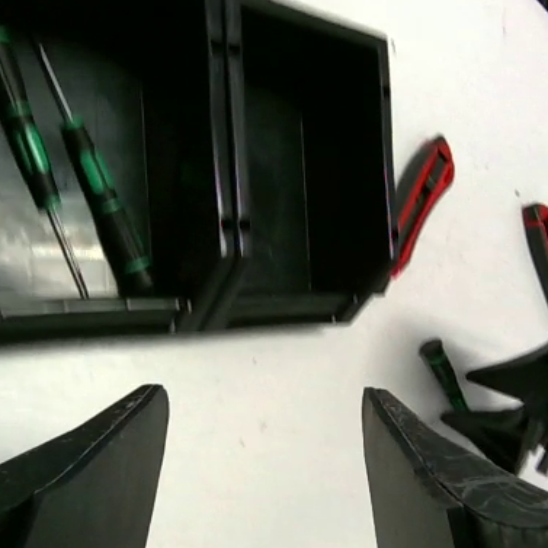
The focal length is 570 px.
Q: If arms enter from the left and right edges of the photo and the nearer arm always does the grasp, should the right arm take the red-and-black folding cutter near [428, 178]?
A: Yes
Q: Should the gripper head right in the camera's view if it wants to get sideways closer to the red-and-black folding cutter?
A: Yes
